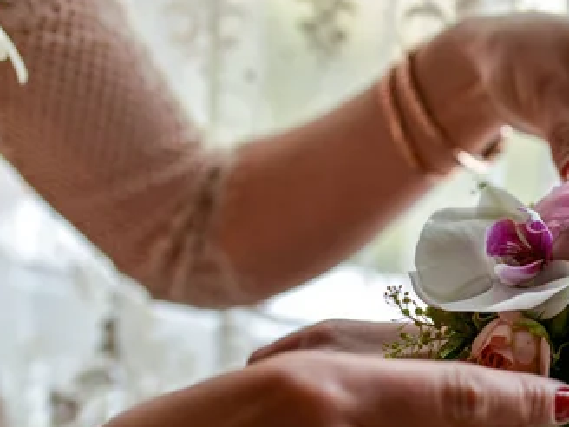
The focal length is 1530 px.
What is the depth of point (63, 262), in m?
0.918
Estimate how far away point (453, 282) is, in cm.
49.6
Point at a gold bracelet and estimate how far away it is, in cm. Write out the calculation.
Pixel: (436, 129)
Endpoints: (396, 68), (486, 169)
Size in pixels = sqrt((486 - 396)^2 + (169 - 68)^2) = 135 px
Physical size: about 6.2 cm
Depth = focal length * physical size / size in pixels = 1530 * 6.2 / 135 = 70.3 cm
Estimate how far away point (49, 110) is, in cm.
66.9
